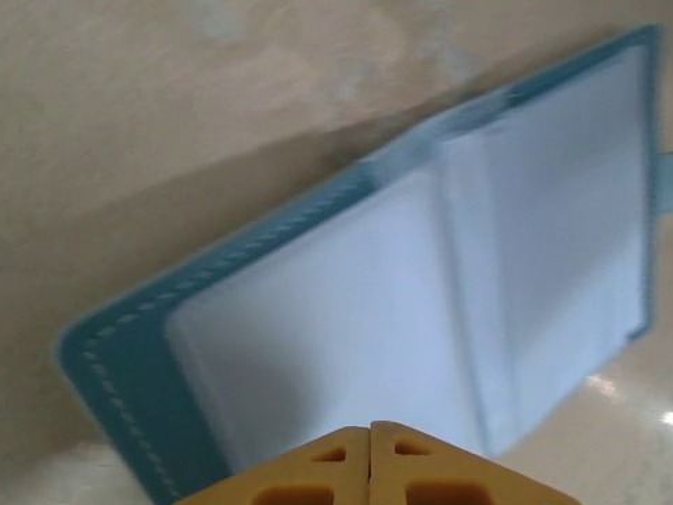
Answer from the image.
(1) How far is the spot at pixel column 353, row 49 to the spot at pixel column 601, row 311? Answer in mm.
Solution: About 113 millimeters, straight-line.
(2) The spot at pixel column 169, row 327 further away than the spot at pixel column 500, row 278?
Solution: no
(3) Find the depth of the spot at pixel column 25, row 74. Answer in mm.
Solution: I'd say 75 millimeters.
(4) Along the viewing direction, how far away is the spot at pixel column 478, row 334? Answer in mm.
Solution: Depth: 134 millimeters.
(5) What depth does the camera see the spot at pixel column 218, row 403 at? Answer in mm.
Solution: Somewhere near 101 millimeters.
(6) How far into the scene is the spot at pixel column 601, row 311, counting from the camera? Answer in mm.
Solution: Estimated at 161 millimeters.
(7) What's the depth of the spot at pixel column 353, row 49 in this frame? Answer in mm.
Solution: Estimated at 100 millimeters.
